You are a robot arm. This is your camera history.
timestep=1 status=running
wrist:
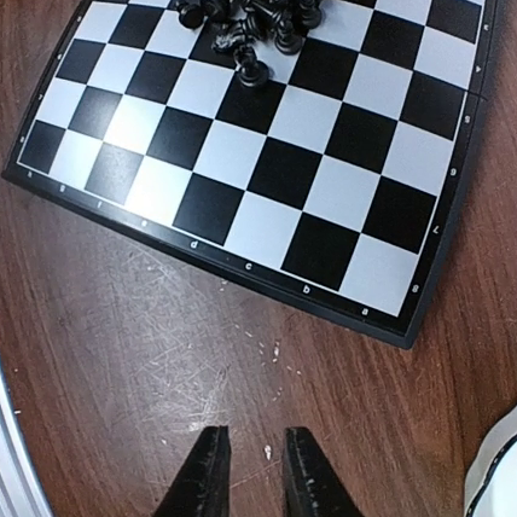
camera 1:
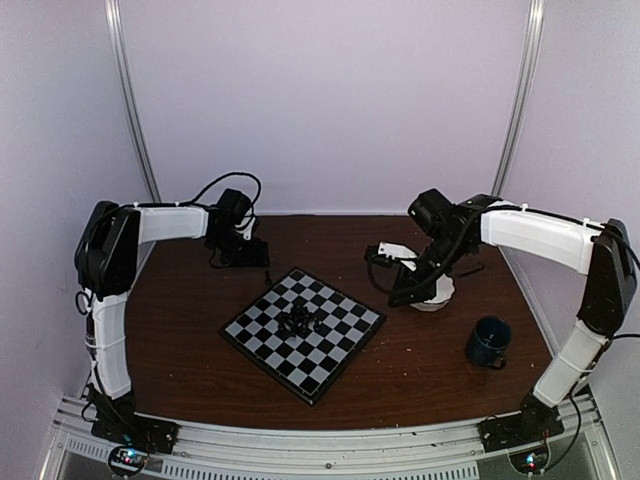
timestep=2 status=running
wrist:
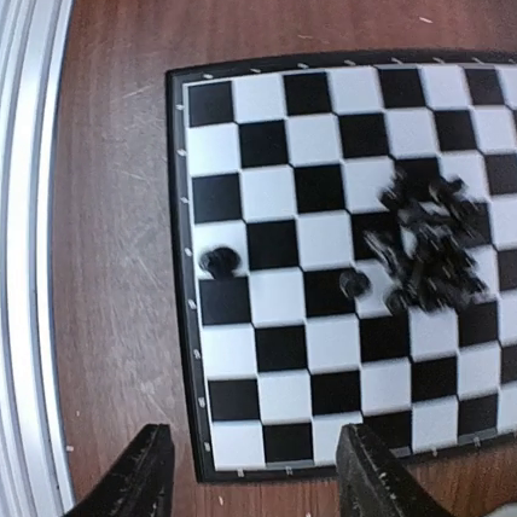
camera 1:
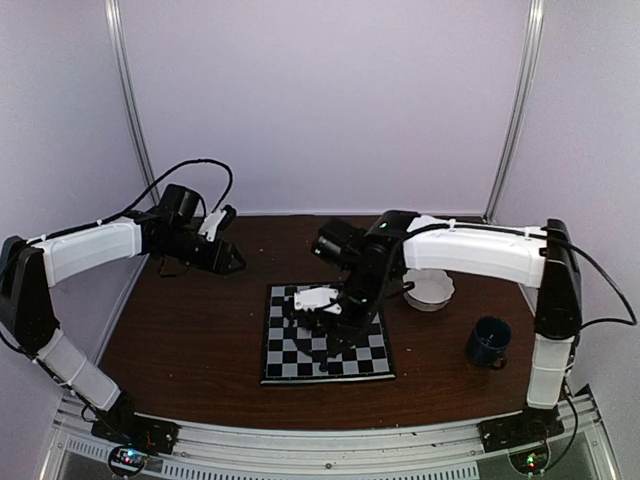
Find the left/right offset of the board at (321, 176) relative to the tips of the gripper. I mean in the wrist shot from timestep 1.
3.5 centimeters right.
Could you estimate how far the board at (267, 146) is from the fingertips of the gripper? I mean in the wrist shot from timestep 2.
About 19.1 centimeters.
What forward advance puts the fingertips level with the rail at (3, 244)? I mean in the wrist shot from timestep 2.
About 18.8 centimeters.
